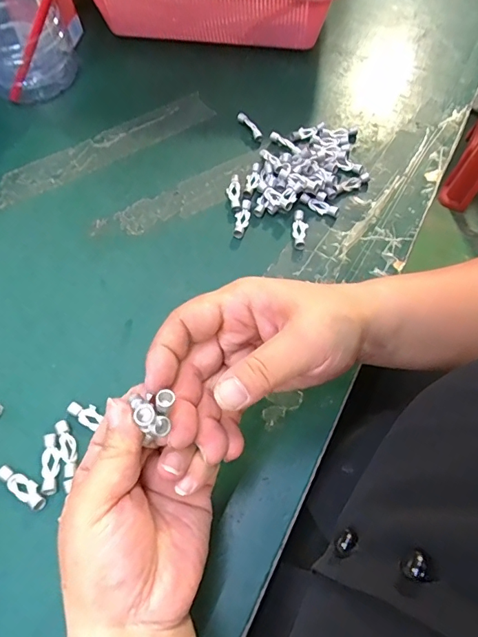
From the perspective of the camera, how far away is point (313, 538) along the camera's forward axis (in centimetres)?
28.3

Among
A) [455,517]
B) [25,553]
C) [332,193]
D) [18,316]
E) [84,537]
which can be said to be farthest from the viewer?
[332,193]

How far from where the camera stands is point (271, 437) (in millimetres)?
312

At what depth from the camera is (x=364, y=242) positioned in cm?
38.1

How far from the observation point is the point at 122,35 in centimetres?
50.2

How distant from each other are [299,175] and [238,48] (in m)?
0.21

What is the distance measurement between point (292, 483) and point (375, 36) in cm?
49.4

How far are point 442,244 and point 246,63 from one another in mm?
967

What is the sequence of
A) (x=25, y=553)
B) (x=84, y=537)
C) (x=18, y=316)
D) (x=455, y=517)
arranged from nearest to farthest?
(x=455, y=517)
(x=84, y=537)
(x=25, y=553)
(x=18, y=316)

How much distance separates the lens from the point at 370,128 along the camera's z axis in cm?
43.8

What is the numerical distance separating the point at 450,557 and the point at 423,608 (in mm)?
19

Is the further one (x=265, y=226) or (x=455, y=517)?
(x=265, y=226)

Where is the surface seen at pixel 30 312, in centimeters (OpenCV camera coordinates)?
(-16.6, -0.5, 36.0)

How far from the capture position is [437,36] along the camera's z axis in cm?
50.3

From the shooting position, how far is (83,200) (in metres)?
0.41

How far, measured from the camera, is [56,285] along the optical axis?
371 millimetres

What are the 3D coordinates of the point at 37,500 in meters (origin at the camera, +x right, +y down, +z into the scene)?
(-0.128, 0.115, 0.296)

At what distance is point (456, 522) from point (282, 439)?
0.503ft

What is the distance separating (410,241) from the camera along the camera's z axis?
0.38 m

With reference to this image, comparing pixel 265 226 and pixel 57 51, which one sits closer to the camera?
pixel 265 226

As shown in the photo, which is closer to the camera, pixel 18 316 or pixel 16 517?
pixel 16 517

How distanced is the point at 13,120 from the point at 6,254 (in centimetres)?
17.5

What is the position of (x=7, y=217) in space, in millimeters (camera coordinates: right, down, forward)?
(-208, -92, 403)
